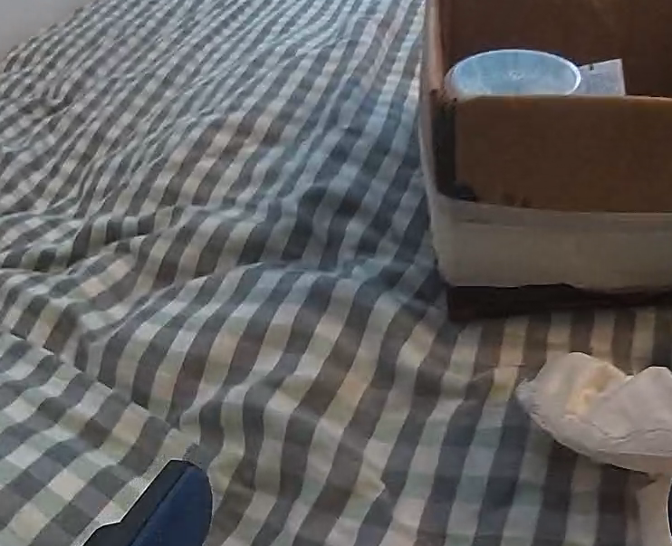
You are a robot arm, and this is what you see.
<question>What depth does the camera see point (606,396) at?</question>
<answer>138 mm</answer>
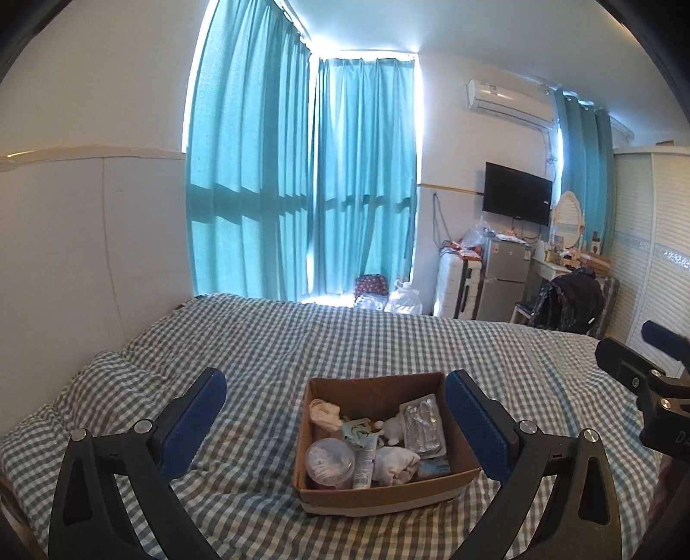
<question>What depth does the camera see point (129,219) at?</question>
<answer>518 mm</answer>
